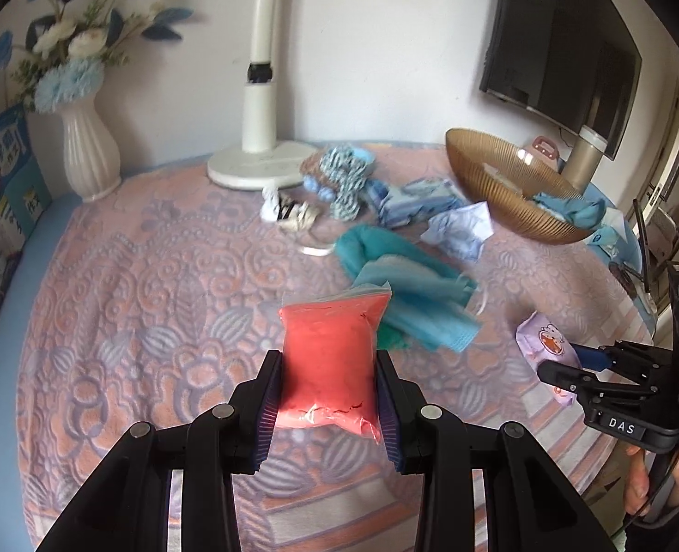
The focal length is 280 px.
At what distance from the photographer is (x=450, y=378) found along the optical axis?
0.183m

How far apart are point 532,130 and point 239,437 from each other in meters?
0.893

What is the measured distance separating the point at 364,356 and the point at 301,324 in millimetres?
29

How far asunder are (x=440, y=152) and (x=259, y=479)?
54.9 cm

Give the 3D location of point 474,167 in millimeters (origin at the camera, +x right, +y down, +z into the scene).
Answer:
(153, -123, 279)

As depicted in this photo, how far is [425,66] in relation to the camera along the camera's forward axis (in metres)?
0.398

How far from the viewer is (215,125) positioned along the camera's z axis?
0.367 meters

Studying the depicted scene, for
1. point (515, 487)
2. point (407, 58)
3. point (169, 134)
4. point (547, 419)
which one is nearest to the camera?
point (515, 487)

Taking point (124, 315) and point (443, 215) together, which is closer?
point (124, 315)

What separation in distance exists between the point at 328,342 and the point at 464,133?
17.12 inches

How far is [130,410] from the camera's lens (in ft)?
0.428

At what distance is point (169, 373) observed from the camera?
0.511ft

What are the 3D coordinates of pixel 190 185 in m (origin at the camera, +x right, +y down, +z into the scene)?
(-0.179, -0.111, 0.298)

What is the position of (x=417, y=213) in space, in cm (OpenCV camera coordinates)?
(7.6, -6.1, 26.5)

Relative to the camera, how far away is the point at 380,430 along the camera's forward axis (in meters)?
0.093

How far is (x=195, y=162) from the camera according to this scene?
35.3 cm

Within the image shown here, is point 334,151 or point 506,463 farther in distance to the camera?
point 334,151

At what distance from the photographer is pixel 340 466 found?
13.7 cm

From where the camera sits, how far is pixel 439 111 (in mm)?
482

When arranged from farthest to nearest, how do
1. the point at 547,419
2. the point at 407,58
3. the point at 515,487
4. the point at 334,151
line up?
the point at 407,58 → the point at 334,151 → the point at 547,419 → the point at 515,487

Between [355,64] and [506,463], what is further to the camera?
[355,64]

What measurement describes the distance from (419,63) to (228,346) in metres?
0.530

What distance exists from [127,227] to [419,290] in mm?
289
